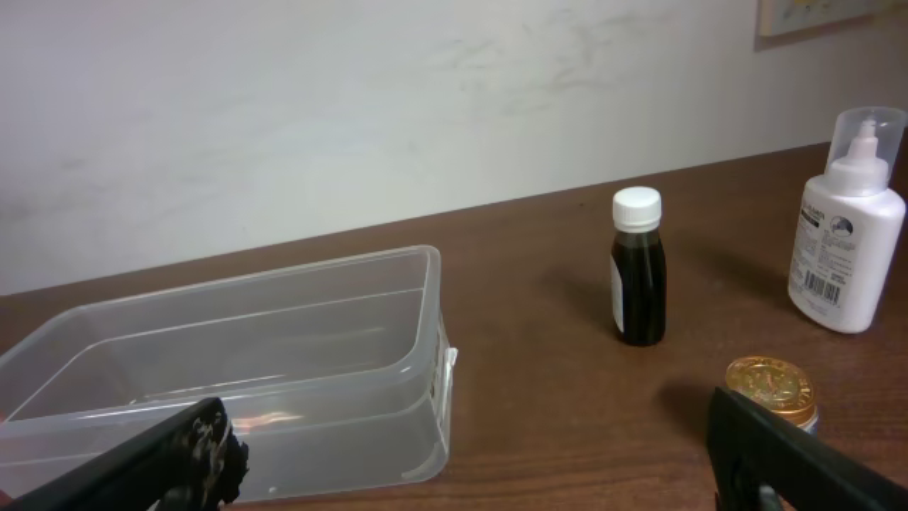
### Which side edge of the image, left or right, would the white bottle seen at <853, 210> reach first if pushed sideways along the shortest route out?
right

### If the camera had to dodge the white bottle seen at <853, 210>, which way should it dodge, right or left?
left

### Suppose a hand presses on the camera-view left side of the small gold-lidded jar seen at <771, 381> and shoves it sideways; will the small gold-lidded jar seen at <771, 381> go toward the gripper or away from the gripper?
away from the gripper

